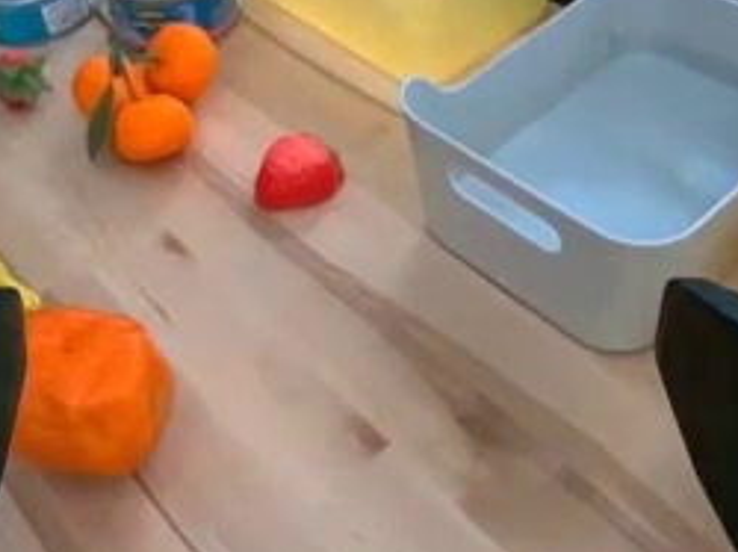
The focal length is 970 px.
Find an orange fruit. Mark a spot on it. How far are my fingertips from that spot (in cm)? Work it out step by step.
Where the fingertips would meet: pixel (368, 337), depth ≈ 10.9 cm
Orange fruit: pixel (181, 51), depth ≈ 53.8 cm
Forward = object depth − fingertip depth = 53.8 − 10.9 = 42.9 cm
Right of the fingertips ≈ -6.2 cm
Down from the fingertips ≈ -8.6 cm
Distance = √(forward² + right² + down²) = √(42.9² + (-6.2)² + (-8.6)²) = 44.2 cm
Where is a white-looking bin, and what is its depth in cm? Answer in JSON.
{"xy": [615, 152], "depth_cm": 48.3}
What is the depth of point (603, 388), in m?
0.39
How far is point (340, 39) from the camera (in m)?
0.57
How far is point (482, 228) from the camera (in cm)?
41.7
